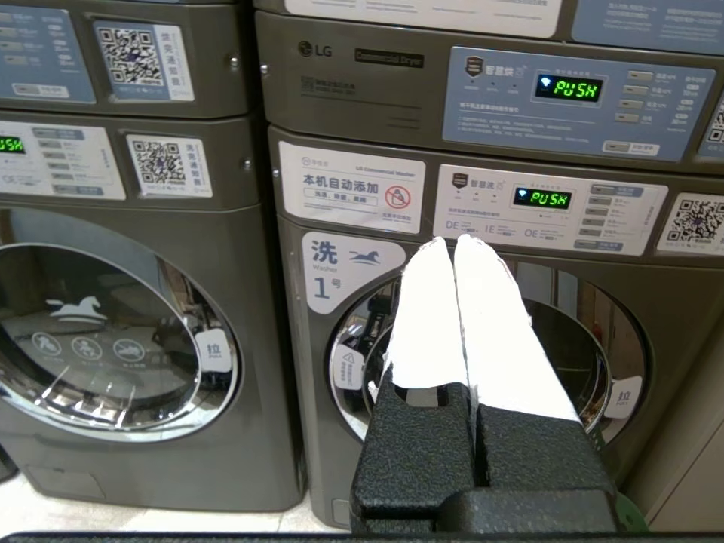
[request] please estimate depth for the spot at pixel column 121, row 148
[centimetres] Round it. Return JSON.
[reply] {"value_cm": 68}
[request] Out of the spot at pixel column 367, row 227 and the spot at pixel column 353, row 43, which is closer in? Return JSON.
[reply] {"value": "spot at pixel column 353, row 43"}
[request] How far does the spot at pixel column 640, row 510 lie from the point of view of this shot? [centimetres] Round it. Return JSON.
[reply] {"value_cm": 98}
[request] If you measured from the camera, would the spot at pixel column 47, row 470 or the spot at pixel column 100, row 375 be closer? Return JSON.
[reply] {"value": "spot at pixel column 100, row 375"}
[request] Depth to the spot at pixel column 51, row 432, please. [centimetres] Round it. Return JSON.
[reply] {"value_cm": 110}
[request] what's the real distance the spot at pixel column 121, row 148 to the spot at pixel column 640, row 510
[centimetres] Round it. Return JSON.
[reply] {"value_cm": 117}
